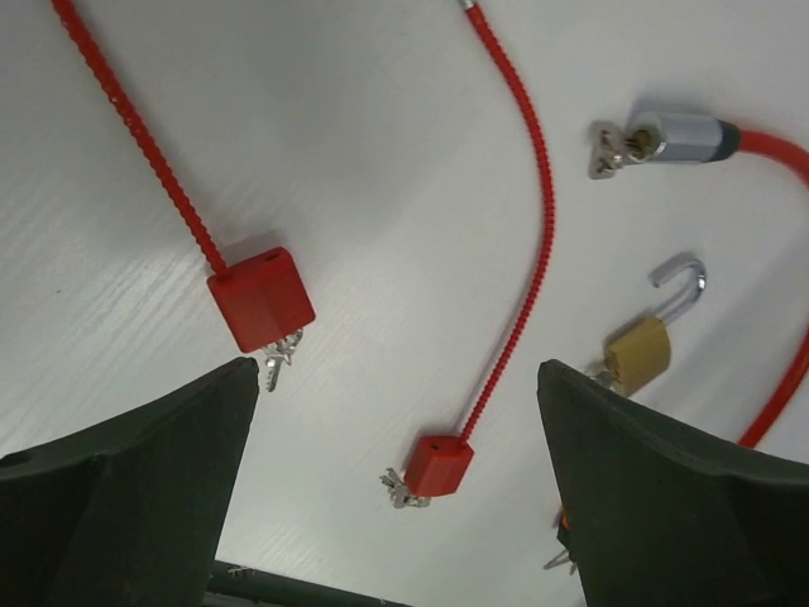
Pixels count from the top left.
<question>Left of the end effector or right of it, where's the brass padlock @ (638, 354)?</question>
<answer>Pretty sure it's right.</answer>
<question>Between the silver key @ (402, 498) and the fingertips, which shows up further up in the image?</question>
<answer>The fingertips are further up in the image.</answer>
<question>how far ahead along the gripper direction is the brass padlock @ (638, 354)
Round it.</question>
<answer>About 10 centimeters, forward only.</answer>
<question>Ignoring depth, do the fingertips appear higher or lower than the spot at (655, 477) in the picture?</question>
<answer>The fingertips are higher in the picture.</answer>
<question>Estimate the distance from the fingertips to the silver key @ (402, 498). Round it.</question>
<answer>approx 18 centimeters</answer>
